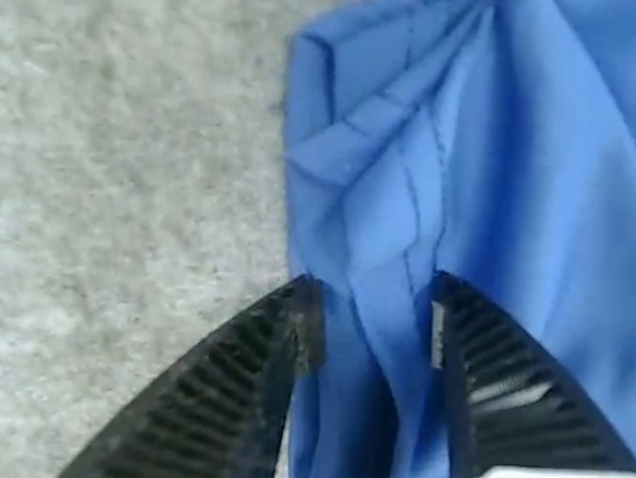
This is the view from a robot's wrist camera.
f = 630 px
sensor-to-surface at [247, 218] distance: 114 mm
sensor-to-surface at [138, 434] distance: 91 mm
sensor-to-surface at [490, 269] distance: 109 mm
